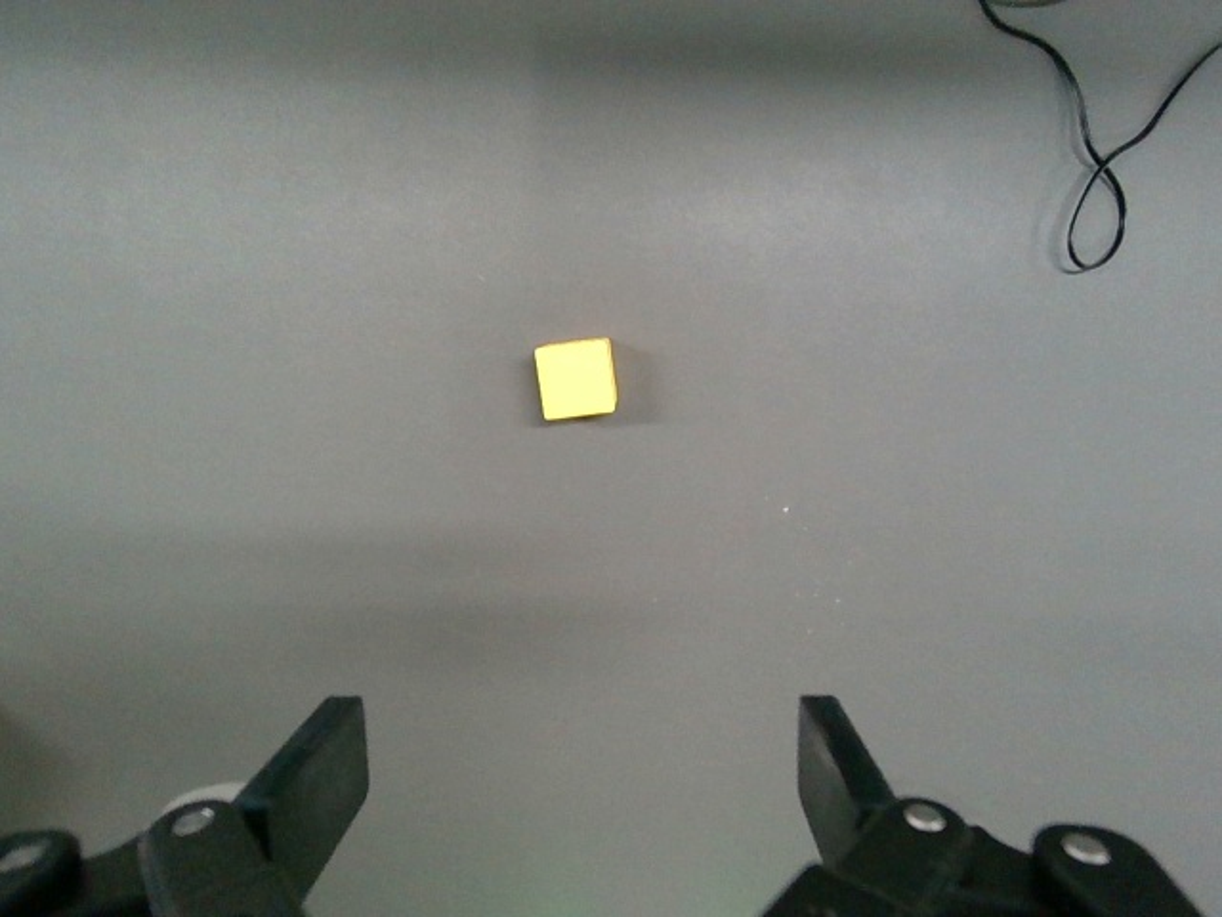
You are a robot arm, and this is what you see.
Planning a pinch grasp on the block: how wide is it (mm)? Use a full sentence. The estimated width of the block is 53 millimeters.
